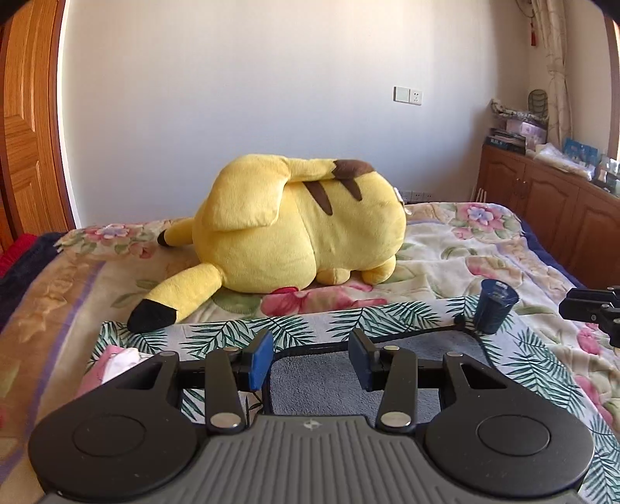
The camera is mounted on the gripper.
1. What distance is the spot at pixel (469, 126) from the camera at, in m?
about 1.40 meters
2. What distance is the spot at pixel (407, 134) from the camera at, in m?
about 1.40 meters
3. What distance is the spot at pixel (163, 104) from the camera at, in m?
about 1.10 meters
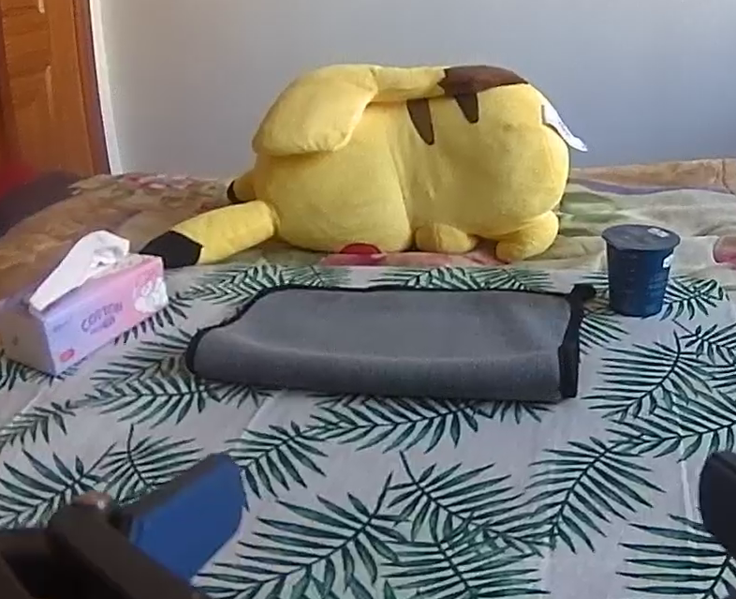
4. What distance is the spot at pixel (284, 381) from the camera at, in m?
about 0.51 meters
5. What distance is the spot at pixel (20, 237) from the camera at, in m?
about 0.89 meters
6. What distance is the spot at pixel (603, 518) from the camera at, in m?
about 0.35 meters
